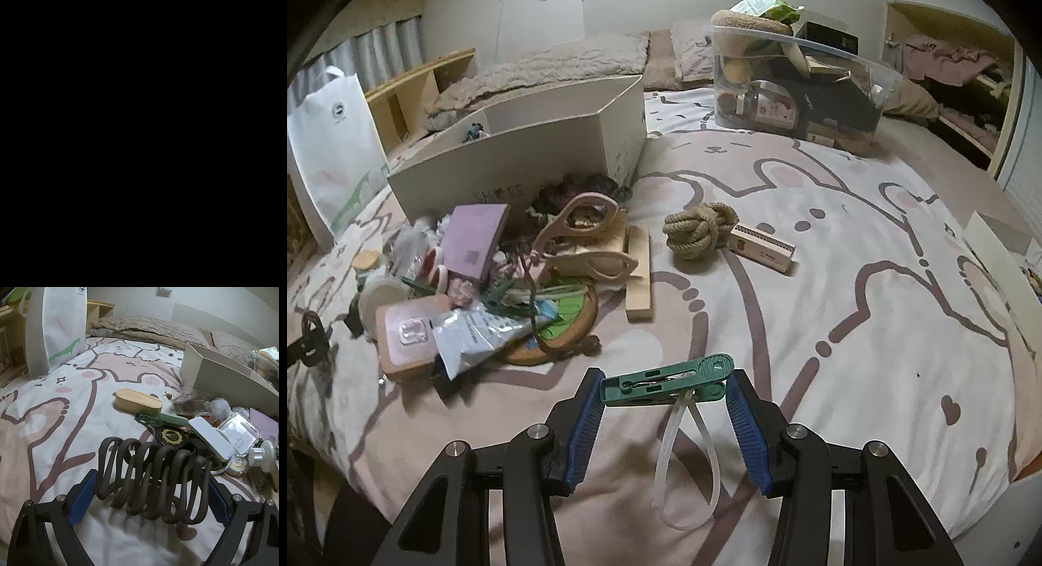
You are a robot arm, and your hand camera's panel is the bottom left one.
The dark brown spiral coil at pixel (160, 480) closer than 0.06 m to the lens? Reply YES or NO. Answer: NO
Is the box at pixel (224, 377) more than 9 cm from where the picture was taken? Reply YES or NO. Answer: YES
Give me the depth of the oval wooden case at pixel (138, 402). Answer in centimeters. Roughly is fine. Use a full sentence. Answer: The distance from the camera to the oval wooden case at pixel (138, 402) is 22 cm.
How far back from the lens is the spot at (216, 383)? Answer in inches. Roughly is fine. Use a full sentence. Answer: The depth of the spot at (216, 383) is 9 in.
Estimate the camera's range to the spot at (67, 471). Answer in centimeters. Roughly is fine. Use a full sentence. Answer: From the viewpoint of this photo, the spot at (67, 471) is 13 cm away.
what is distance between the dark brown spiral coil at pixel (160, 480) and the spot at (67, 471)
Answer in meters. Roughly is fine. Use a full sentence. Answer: A straight line from the dark brown spiral coil at pixel (160, 480) to the spot at (67, 471) would be 0.10 m long.
